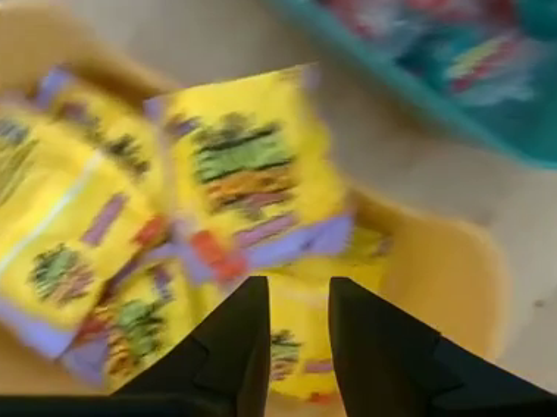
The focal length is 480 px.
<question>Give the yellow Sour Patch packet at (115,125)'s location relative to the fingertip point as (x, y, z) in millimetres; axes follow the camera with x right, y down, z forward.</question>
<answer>(-70, -56, 83)</answer>
